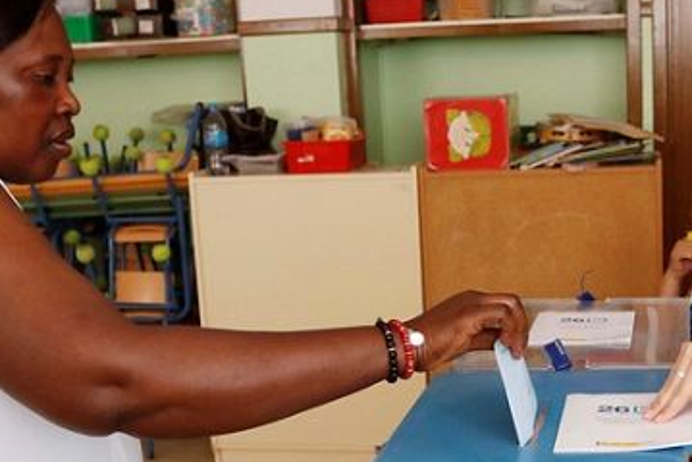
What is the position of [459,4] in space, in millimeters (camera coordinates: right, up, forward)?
(404, 794, 4476)

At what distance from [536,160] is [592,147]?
0.62 ft

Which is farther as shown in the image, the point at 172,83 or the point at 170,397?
the point at 172,83

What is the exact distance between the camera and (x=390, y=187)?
165 inches

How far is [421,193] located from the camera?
13.8 feet

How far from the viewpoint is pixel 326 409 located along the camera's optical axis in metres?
4.25

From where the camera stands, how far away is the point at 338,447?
4.30 m

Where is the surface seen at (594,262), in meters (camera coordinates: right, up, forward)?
(0.82, -0.10, 4.07)

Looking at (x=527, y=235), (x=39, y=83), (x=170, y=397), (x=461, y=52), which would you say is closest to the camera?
(x=170, y=397)

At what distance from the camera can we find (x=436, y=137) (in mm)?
4206

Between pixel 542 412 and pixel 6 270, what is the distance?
1.76 feet

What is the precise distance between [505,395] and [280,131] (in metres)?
3.44

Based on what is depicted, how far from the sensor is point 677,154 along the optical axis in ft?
14.5

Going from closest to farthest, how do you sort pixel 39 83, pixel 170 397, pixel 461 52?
pixel 170 397 < pixel 39 83 < pixel 461 52

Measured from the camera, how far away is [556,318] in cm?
204

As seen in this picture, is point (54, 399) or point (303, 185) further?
point (303, 185)

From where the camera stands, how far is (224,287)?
4378 mm

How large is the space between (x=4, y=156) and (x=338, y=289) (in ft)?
9.55

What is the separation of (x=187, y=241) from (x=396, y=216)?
2.96 ft

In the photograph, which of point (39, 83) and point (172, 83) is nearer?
point (39, 83)

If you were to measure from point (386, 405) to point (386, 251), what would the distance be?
0.53 metres

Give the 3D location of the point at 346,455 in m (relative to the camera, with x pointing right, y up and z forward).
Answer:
(0.00, -0.77, 4.31)

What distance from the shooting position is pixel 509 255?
4.13 m
